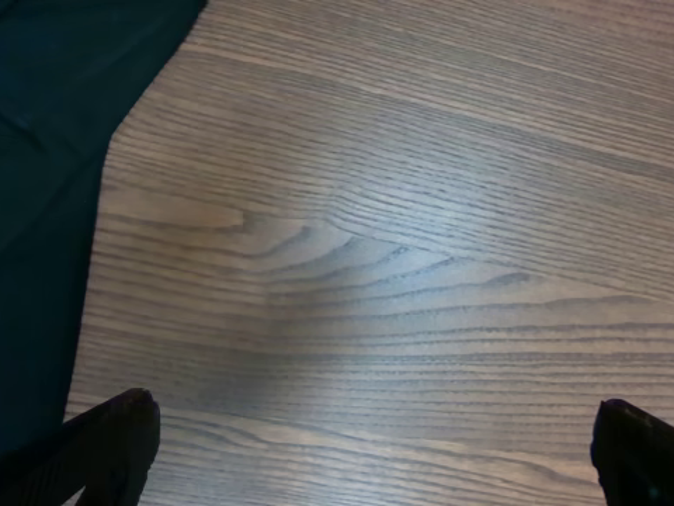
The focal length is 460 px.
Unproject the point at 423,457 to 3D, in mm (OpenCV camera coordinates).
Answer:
(56, 133, 291)

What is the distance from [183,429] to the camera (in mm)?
280

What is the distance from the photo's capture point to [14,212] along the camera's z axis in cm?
26.4

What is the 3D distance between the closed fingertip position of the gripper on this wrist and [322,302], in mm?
190

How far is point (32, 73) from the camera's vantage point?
262 millimetres

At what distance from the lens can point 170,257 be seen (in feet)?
0.910

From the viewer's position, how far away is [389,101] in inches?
11.14

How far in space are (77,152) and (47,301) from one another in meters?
0.085

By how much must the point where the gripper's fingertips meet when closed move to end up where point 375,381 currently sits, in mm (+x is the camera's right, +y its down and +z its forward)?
(17, 47, 193)

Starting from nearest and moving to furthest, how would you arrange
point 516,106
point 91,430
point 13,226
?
1. point 91,430
2. point 13,226
3. point 516,106

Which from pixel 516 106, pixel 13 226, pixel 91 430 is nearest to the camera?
pixel 91 430

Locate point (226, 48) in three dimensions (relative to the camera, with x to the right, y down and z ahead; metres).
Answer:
(-0.065, -0.121, 0.276)

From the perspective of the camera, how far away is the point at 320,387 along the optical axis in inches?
11.22

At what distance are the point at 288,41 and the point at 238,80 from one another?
0.127ft

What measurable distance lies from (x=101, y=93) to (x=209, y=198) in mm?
82

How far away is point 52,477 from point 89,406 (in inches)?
9.34

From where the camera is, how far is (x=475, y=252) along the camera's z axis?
0.949ft

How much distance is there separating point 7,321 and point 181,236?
0.334ft

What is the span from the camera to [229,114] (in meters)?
0.277

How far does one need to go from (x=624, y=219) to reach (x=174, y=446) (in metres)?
0.325

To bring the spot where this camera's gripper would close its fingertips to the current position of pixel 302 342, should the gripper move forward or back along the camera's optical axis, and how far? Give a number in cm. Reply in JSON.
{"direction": "forward", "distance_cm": 18.9}

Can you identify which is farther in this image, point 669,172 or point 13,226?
point 669,172

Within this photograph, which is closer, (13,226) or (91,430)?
(91,430)

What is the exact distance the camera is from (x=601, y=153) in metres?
0.293

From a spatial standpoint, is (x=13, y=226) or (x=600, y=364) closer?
(x=13, y=226)

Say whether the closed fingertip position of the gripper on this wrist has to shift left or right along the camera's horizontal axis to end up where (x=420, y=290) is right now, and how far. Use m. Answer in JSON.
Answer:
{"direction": "right", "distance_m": 0.045}

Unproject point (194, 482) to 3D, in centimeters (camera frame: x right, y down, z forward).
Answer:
(-8.5, 13.8, 28.2)
